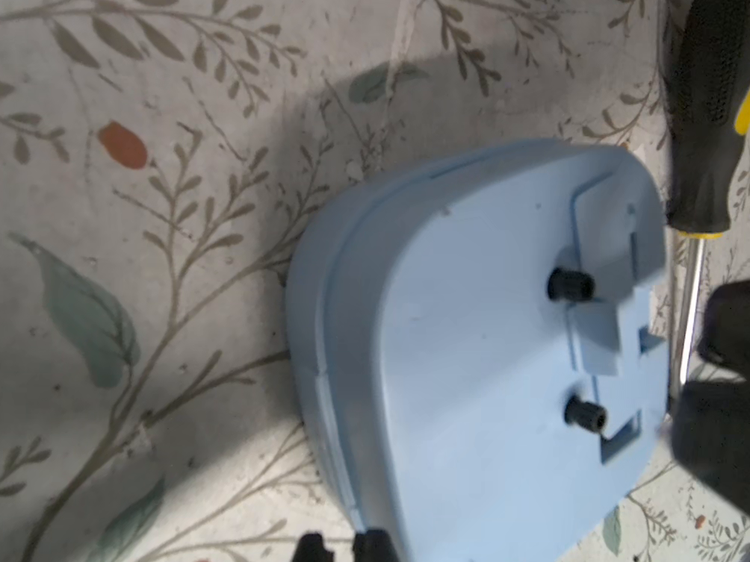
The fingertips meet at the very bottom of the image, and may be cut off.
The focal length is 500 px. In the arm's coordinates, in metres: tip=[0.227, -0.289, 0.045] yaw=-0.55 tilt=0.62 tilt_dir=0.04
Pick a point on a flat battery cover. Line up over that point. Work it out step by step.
Flat battery cover: pixel (611, 229)
Where the gripper would land: (272, 481)
Gap right in the picture ≈ 0.059 m
Gap up in the picture ≈ 0.057 m
Picture right, in the arm's axes = (cos(yaw), sin(yaw)) = (cos(-0.55), sin(-0.55)) = (0.853, -0.523)
Picture up, in the arm's axes = (-sin(yaw), cos(yaw)) = (0.523, 0.853)
Move = gap right × picture right + gap up × picture up = 0.059 × (0.853, -0.523) + 0.057 × (0.523, 0.853) = (0.080, 0.018) m
New position = tip + move = (0.227, -0.289) + (0.080, 0.018) = (0.307, -0.271) m
Distance to move = √(0.080² + 0.018²) = 0.082 m
Already lined up (within 0.02 m)? 0.082 ≥ 0.02, so no
